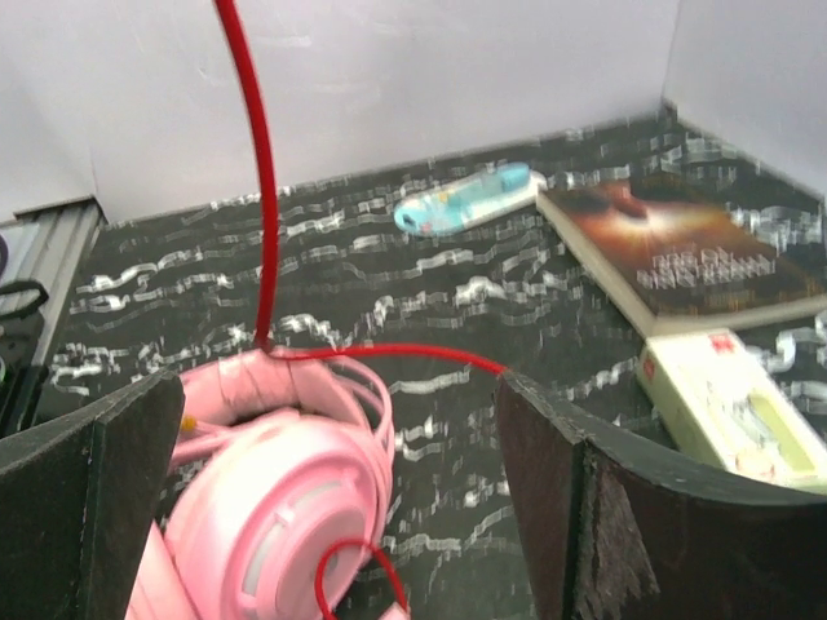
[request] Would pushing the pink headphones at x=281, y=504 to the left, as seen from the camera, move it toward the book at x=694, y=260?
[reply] no
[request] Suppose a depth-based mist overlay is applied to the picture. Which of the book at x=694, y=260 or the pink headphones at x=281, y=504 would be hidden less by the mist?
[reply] the pink headphones
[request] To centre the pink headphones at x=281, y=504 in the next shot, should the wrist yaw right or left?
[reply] left
